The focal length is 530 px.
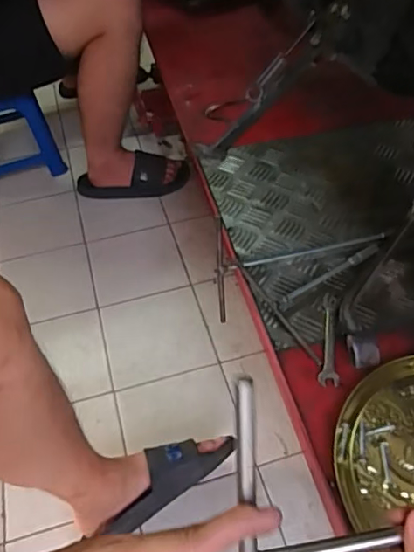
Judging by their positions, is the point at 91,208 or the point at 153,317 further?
the point at 91,208

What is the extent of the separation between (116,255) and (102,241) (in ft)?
0.186

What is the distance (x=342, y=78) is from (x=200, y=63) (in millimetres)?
303

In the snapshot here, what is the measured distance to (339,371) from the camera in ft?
1.976

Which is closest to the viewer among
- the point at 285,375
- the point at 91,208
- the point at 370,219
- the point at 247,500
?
the point at 247,500

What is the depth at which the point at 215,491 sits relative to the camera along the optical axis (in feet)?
2.751

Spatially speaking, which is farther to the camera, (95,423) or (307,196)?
(95,423)

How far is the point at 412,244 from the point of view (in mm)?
731

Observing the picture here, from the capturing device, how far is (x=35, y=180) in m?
1.363

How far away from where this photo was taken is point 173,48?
3.912 ft

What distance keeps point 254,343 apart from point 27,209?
67.8cm

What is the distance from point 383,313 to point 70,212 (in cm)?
86.0

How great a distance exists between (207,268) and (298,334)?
52.7 cm

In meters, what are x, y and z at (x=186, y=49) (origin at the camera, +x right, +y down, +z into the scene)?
(-0.047, -0.519, 1.190)

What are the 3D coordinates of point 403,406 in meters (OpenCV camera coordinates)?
(0.208, 0.137, 0.569)

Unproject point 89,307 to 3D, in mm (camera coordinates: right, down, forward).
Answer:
(-242, 65, 1088)

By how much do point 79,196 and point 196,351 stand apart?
0.545 metres

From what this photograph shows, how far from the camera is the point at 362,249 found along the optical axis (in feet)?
2.367

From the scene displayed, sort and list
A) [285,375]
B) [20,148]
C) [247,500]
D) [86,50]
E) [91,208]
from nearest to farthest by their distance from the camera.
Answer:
[247,500] → [285,375] → [86,50] → [91,208] → [20,148]

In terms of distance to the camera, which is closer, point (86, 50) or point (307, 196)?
point (307, 196)

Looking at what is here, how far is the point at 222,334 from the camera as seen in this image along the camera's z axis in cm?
104.8

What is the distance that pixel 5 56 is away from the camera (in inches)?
42.37

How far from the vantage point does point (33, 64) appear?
3.606 feet
